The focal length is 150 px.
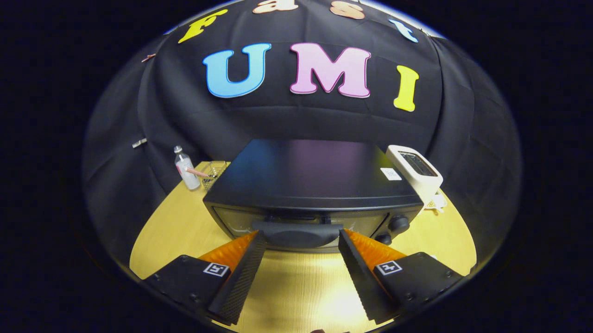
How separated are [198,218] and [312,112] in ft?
2.191

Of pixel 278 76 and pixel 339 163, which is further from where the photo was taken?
pixel 278 76

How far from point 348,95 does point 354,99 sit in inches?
1.48

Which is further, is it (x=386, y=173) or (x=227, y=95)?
(x=227, y=95)

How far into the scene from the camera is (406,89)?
0.550m

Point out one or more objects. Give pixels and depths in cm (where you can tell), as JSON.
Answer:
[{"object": "black toaster oven", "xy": [310, 178], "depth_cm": 20.9}, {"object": "small clear bottle", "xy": [186, 169]}, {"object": "glass", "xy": [214, 173]}, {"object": "round wooden table", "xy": [176, 231]}, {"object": "white pop-up toaster", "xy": [417, 170]}]

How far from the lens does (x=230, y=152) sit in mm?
754

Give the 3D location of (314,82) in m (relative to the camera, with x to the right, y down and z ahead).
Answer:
(0.060, -0.471, 0.573)

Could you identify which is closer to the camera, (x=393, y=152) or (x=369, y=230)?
(x=369, y=230)

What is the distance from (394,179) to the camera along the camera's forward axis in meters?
0.206

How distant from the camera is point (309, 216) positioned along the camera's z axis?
16.5 cm

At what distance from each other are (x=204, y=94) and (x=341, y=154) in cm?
74.8

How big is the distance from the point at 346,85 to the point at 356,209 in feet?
2.223

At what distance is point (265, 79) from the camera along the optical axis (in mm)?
555

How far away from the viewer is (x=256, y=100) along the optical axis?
2.013 ft

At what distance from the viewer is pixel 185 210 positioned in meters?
0.369

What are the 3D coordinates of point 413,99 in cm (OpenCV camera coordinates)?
(64.0, -47.6, 57.8)

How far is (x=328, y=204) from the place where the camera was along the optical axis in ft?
0.540
